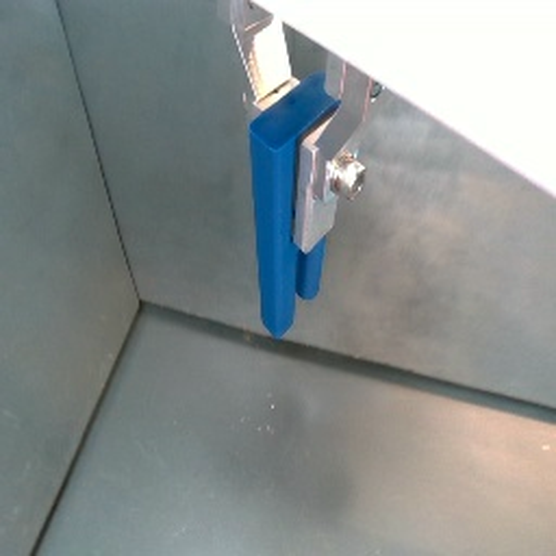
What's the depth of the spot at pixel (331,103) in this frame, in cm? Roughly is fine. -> approximately 12 centimetres
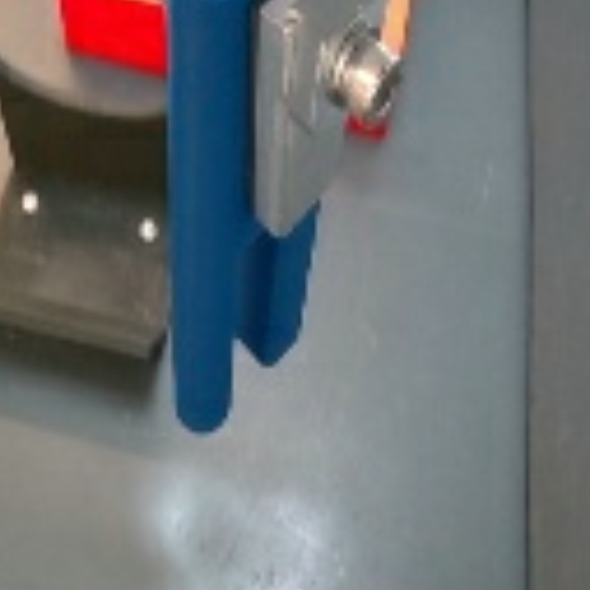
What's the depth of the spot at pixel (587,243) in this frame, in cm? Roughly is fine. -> approximately 43 centimetres
